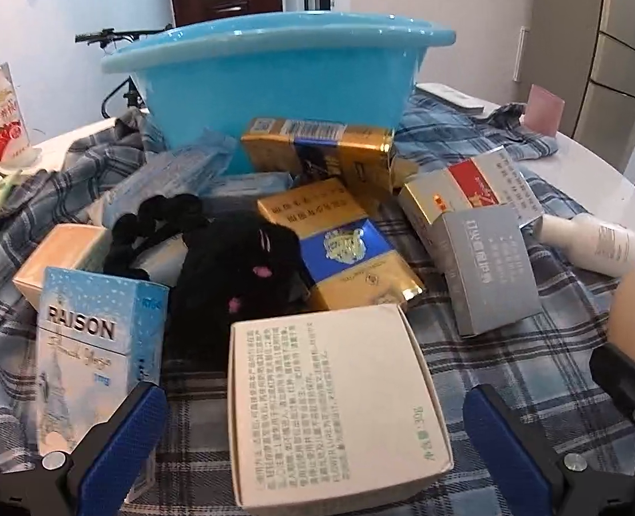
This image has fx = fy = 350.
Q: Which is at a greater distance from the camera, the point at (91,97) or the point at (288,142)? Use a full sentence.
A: Given the point at (91,97) and the point at (288,142), the farther one from the lens is the point at (91,97).
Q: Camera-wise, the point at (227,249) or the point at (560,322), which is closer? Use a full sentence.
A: Of the two, the point at (227,249) and the point at (560,322), the one nearest the camera is the point at (227,249).
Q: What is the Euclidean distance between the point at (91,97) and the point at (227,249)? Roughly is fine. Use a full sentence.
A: The point at (227,249) lies at a distance from the point at (91,97) of about 179 cm.
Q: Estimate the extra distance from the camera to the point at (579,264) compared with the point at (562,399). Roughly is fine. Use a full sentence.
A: The distance from the camera to the point at (579,264) minus the distance to the point at (562,399) comes out to 6 cm.
